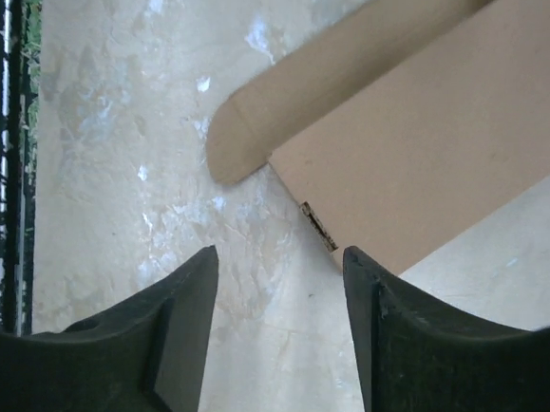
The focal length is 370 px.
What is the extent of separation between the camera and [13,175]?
25.1cm

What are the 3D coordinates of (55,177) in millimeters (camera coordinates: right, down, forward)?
(-147, -19, 251)

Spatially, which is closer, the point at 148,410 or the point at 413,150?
the point at 148,410

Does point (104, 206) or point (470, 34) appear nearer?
point (470, 34)

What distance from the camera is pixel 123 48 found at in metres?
0.247

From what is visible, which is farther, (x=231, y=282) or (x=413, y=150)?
(x=231, y=282)

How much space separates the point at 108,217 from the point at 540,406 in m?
0.254

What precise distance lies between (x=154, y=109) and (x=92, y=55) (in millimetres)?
54

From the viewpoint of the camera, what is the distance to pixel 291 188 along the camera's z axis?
0.639 feet

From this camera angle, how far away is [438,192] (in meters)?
0.193

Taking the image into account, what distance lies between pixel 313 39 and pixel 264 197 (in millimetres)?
108

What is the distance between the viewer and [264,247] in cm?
25.0

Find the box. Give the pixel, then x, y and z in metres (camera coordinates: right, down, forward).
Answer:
(447, 145), at (0.090, -0.031, 0.192)

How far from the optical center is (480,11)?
0.619ft

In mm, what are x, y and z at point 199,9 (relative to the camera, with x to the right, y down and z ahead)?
(-49, -127, 244)

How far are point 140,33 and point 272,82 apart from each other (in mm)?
92

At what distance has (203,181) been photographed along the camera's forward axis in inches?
9.80

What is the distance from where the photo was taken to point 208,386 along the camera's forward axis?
0.254 meters
